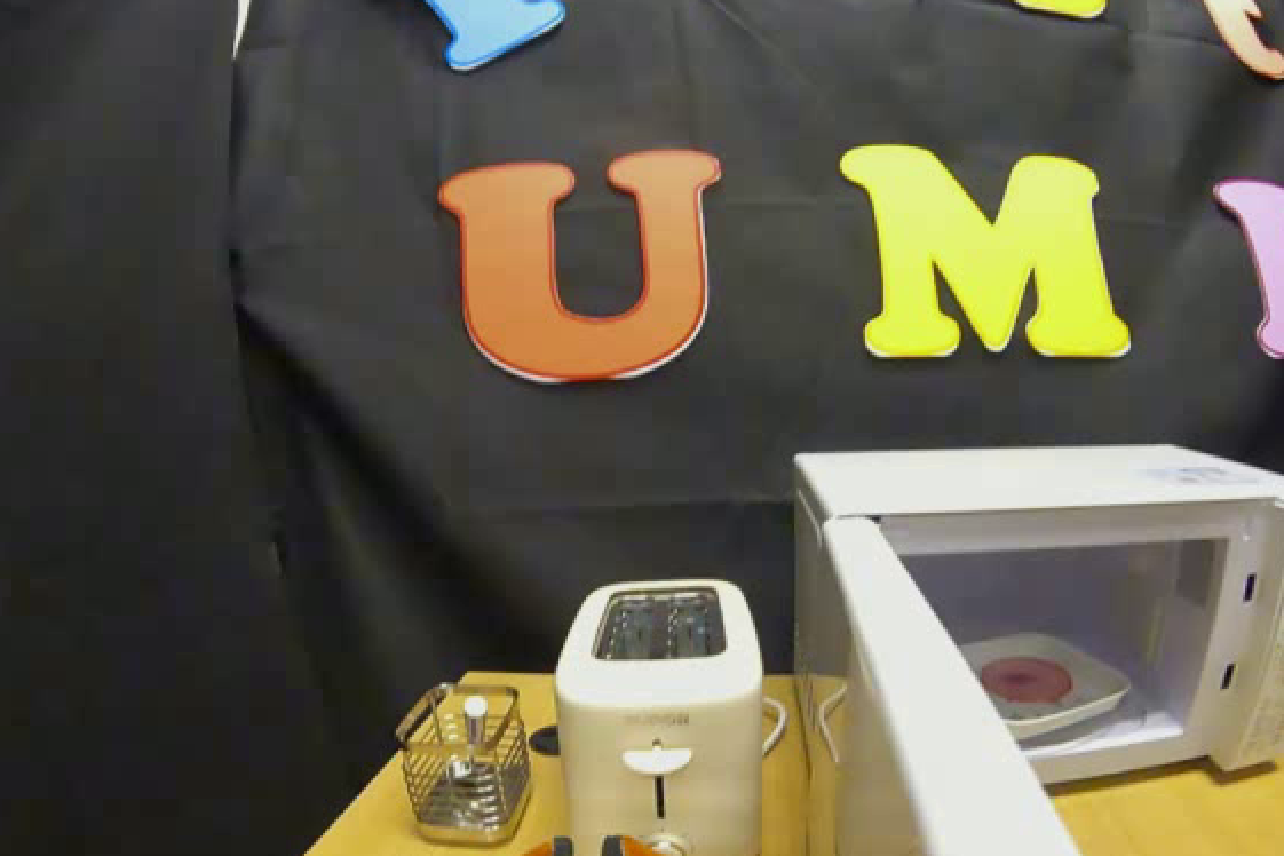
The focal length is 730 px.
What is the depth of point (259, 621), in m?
0.714
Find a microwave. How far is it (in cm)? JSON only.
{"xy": [1067, 600], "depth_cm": 53.9}
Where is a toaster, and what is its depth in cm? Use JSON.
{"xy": [662, 680], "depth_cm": 37.3}
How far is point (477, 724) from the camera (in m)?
0.444
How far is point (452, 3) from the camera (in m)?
0.654
